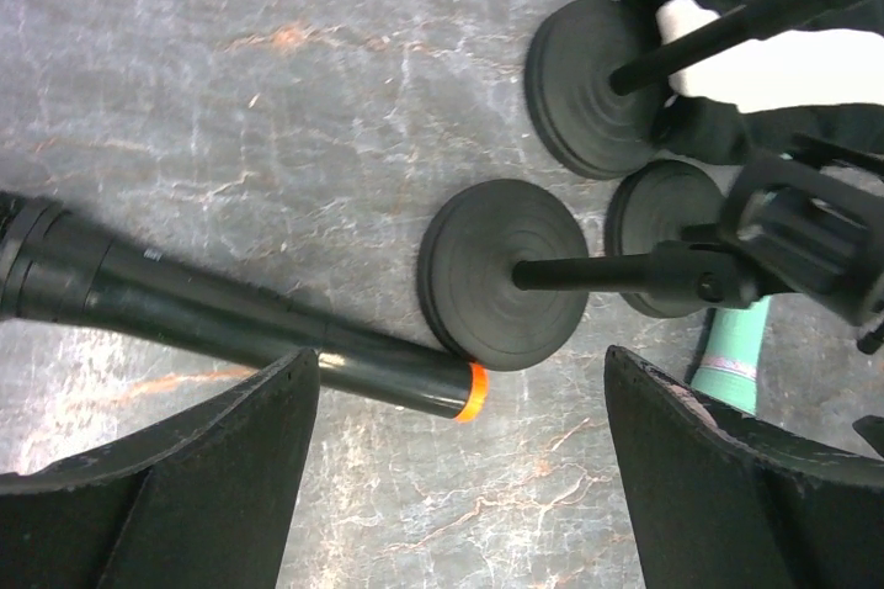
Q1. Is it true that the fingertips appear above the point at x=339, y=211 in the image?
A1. No.

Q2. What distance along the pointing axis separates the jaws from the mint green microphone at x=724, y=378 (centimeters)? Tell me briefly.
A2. 10.3 cm along the approach axis.

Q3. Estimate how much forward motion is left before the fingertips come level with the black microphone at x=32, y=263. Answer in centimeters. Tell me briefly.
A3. I'd say 4.9 cm.

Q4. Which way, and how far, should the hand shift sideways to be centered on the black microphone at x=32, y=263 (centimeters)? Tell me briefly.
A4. Looks like 15.3 cm left.

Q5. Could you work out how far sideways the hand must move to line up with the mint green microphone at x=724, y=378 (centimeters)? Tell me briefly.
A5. For the mint green microphone at x=724, y=378: 17.8 cm right.

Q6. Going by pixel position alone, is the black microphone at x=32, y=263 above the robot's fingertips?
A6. Yes.

